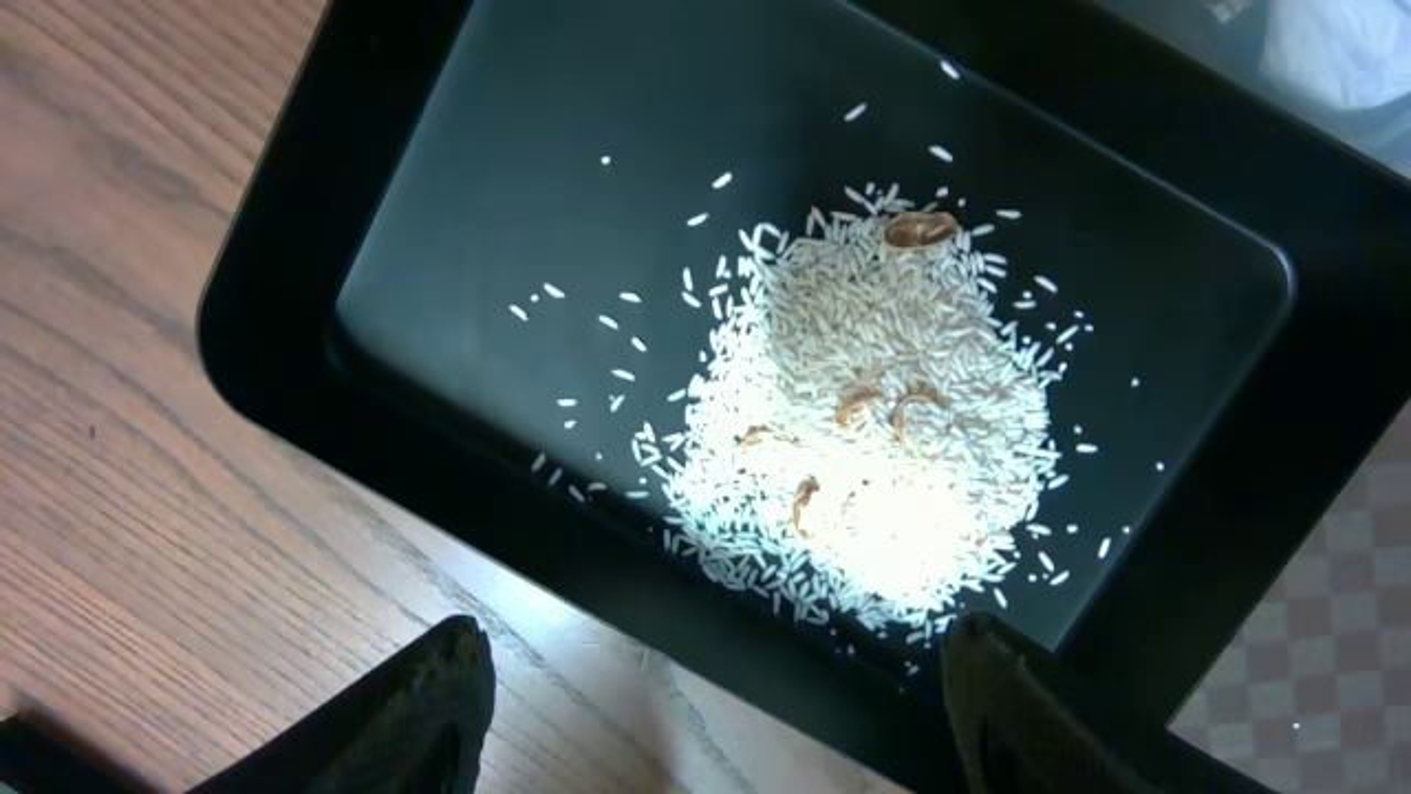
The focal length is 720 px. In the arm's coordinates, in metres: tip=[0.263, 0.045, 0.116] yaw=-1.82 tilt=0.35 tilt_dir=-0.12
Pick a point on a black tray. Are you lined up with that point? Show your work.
Black tray: at (404, 382)
Spot straight below the gripper: (728, 464)
Error right in the image ~ -0.101 m
Error up in the image ~ 0.024 m
Image right, in the arm's axes = (cos(yaw), sin(yaw)) = (cos(-1.82), sin(-1.82)) = (-0.247, -0.969)
Image up, in the arm's axes = (-sin(yaw), cos(yaw)) = (0.969, -0.247)
Move = error right * image right + error up * image up = -0.101 * (-0.247, -0.969) + 0.024 * (0.969, -0.247) = (0.048, 0.092) m
Goal = tip + move = (0.263, 0.045) + (0.048, 0.092) = (0.311, 0.137) m
Distance to move = sqrt(0.048**2 + 0.092**2) = 0.104 m
Lined up (within 0.02 m)? 0.104 >= 0.02, so no
